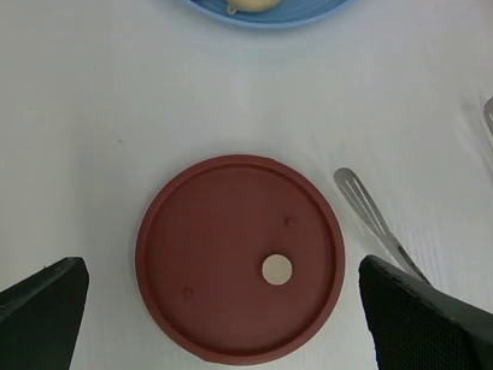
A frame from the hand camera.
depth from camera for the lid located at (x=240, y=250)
About 13.2 inches from the camera.
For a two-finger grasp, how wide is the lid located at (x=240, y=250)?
Somewhere near 5.7 inches.
